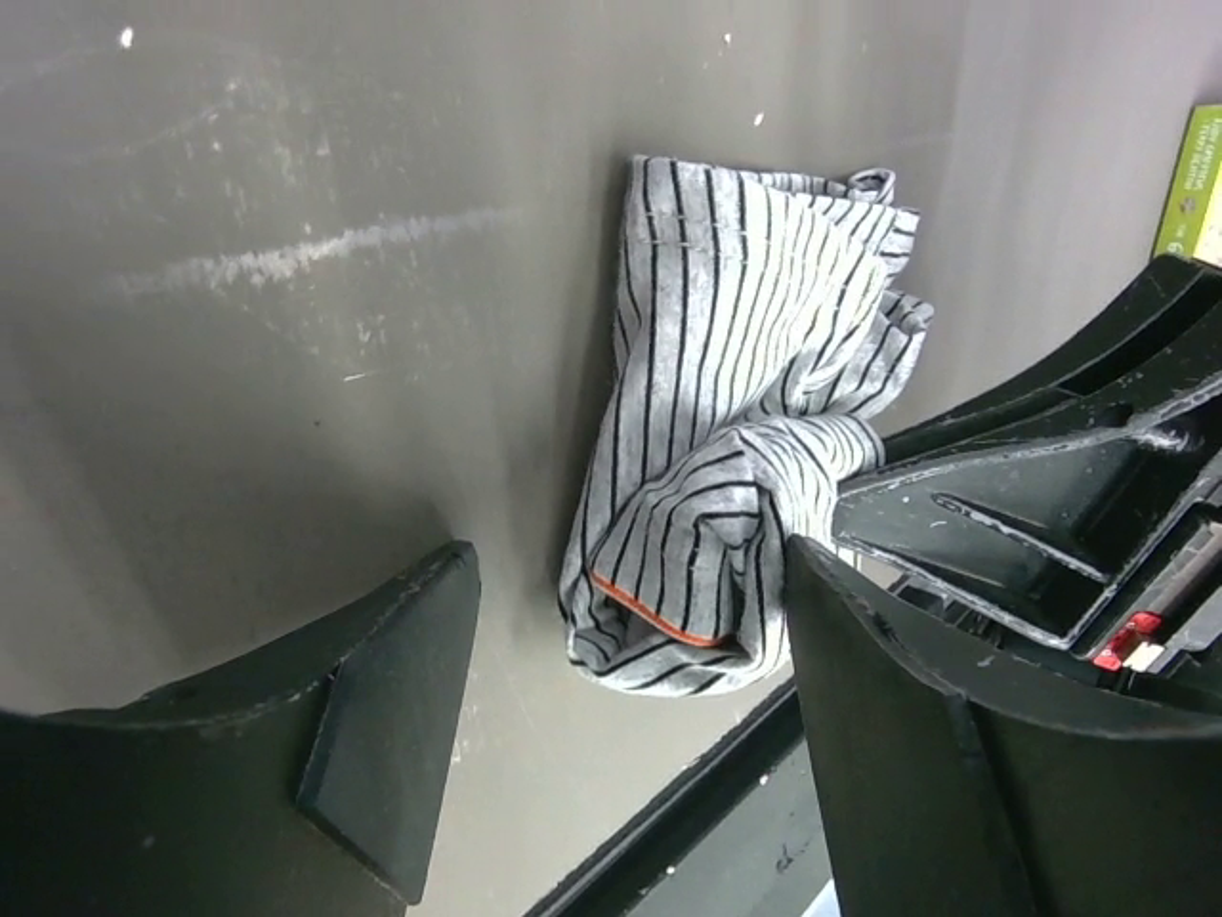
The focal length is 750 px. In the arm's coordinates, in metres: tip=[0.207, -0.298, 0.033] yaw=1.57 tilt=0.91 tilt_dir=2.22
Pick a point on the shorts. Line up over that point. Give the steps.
Shorts: pixel (734, 362)
Where the gripper would land: (545, 517)
Gap right in the picture ~ 0.037 m
Gap up in the picture ~ 0.032 m
Picture right, in the arm's axes = (cos(yaw), sin(yaw)) = (cos(1.57), sin(1.57)) = (0.001, 1.000)
Picture up, in the arm's axes = (-sin(yaw), cos(yaw)) = (-1.000, 0.001)
Move = gap right * picture right + gap up * picture up = 0.037 * (0.001, 1.000) + 0.032 * (-1.000, 0.001) = (-0.032, 0.037) m
Goal = tip + move = (0.207, -0.298) + (-0.032, 0.037) = (0.175, -0.261) m
Length of the move = sqrt((-0.032)**2 + 0.037**2) = 0.049 m
Lined up to begin with (within 0.02 m)? 0.049 >= 0.02, so no
